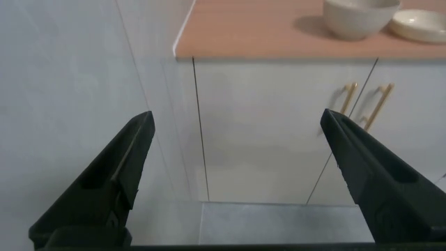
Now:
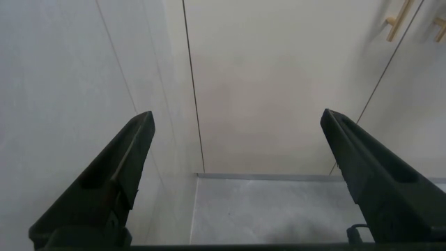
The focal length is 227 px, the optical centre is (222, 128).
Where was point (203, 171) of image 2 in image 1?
[207, 200]
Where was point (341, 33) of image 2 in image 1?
[304, 121]
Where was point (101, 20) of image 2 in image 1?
[161, 162]
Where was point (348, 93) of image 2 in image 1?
[314, 153]
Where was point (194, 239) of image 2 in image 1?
out of view
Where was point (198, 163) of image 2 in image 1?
[204, 194]
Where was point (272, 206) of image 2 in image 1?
[263, 227]
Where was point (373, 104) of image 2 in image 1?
[333, 160]
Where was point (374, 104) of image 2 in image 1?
[334, 160]
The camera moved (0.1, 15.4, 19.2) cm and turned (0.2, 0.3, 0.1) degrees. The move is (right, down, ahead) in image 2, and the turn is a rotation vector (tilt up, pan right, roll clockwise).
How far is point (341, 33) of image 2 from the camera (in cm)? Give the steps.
Same point in image 1: (304, 121)
Lens distortion: small
Without the rotation = (304, 121) rotated by (-0.2, -0.3, -0.1) degrees = (303, 122)
Shift in y = 122 - 33 = 89 px
Pixels from centre = 122 - 128 = -6 px
Depth = (focal length * move down - pixels from centre * move ahead) / shift = (227 * 15.4 - (-6) * 19.2) / 89 = (3495.8 - (-115.2)) / 89 = 3611 / 89 = 40.6 cm
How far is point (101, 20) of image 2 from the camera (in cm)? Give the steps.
Same point in image 1: (161, 162)
Lens distortion: small
Without the rotation = (161, 162) rotated by (-0.2, -0.3, -0.1) degrees = (160, 163)
Shift in y = 163 - 20 = 143 px
Pixels from centre = 163 - 128 = 35 px
Depth = (focal length * move down - pixels from centre * move ahead) / shift = (227 * 15.4 - 35 * 19.2) / 143 = (3495.8 - 672) / 143 = 2823.8 / 143 = 19.7 cm
